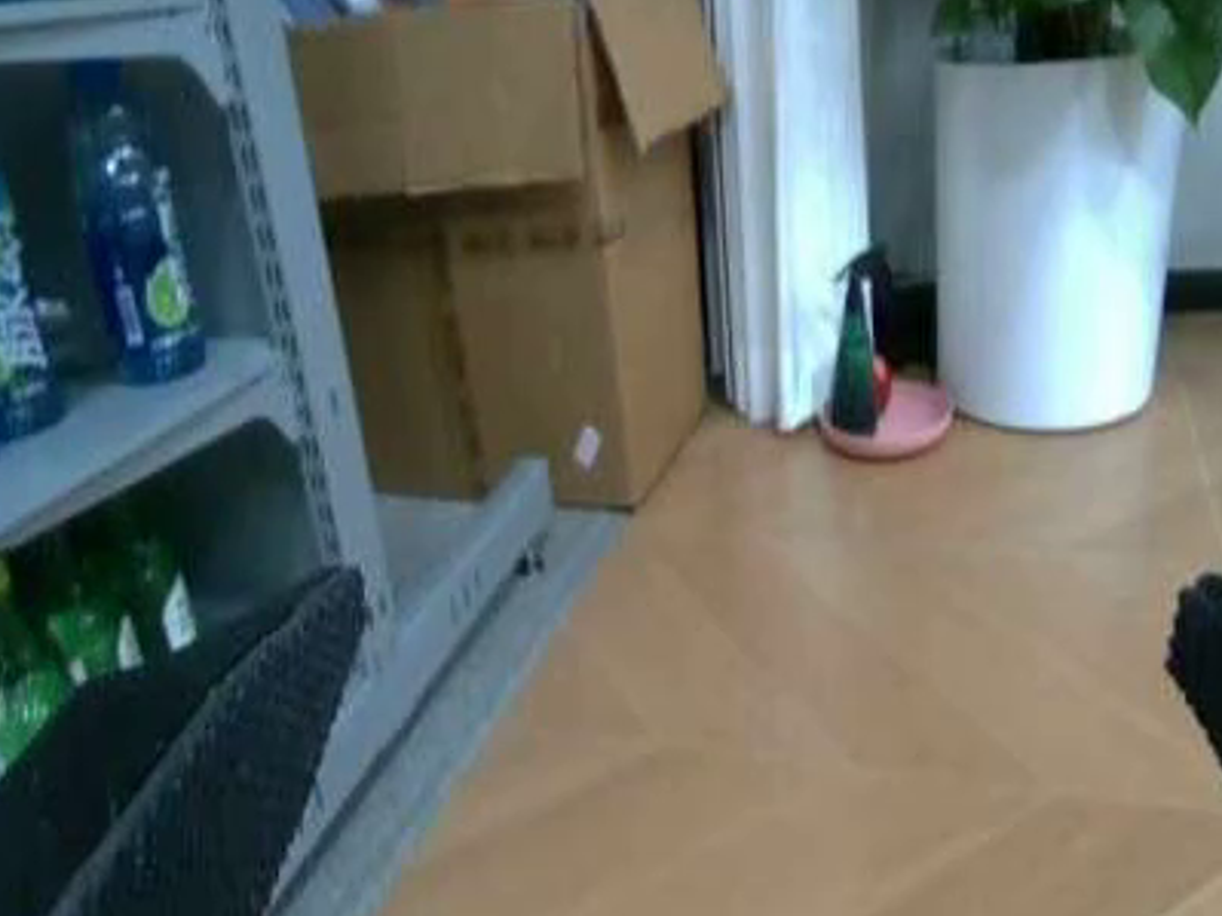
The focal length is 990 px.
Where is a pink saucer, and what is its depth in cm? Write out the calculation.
Pixel: (917, 421)
Edges: (834, 449), (949, 397)
Span in the image = sqrt((949 - 834)^2 + (449 - 397)^2) = 126 px
Actual span: about 21.0 cm
Depth = focal length * actual span / span in the image = 990 * 21.0 / 126 = 165.0 cm
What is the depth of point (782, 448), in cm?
161.7
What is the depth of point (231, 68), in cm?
81.9
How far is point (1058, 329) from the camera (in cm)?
149.1
